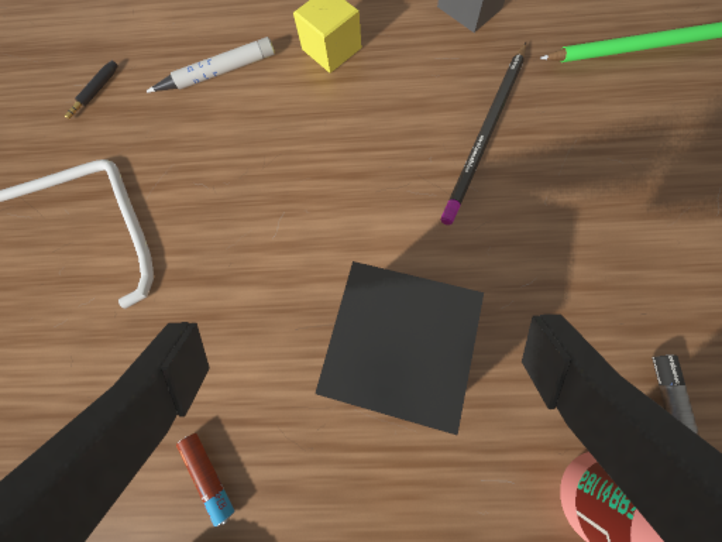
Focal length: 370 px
Operator: Depth of the cube at [402, 346] from the viewer? A rough figure will do. Tell me briefly.
Robot: 15 centimetres from the camera.
Operator: How much more distant than the bottle at [601, 506] is the pencil at [482, 139]? A rough figure will do. Tell me briefly.
Robot: I'd say 8 centimetres.
Operator: Given the battery at [205, 479] and the spot at pixel [481, 263], return the one closer to the camera. Tell me briefly.
Robot: Should be the battery at [205, 479].
